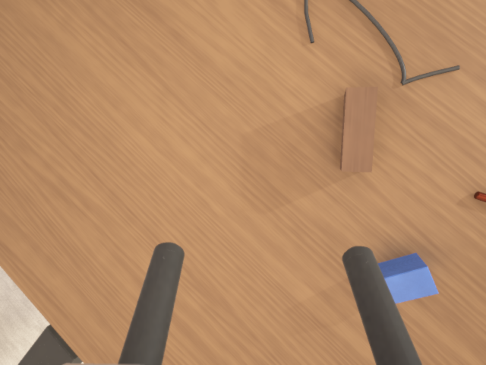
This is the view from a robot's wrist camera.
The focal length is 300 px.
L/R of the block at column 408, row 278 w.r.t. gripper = right
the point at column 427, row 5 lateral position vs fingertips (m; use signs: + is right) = 0.22
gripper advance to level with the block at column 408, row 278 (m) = 0.14
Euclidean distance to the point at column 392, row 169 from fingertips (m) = 0.34
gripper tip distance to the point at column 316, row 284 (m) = 0.36
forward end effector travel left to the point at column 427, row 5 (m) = 0.34
